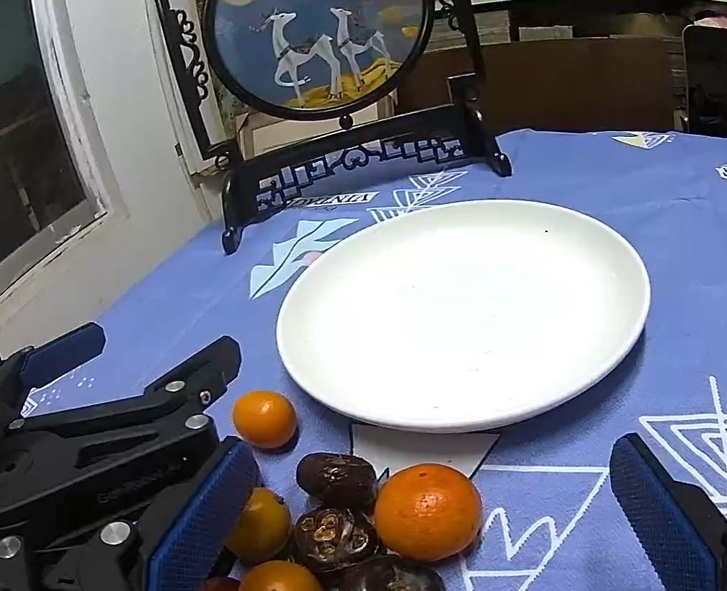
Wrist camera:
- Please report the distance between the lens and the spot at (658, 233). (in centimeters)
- Approximately 32.9 centimeters.
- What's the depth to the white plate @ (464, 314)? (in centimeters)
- Approximately 30.5 centimeters.
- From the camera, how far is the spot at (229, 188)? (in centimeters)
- Approximately 56.9 centimeters.
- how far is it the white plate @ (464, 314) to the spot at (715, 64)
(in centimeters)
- Approximately 106.8 centimeters.
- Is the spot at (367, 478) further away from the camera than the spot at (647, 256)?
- Nope.
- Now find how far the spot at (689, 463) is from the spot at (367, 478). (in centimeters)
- Approximately 15.8 centimeters.
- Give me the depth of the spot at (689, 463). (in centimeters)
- Approximately 16.1 centimeters.
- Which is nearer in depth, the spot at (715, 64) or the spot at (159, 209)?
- The spot at (715, 64).
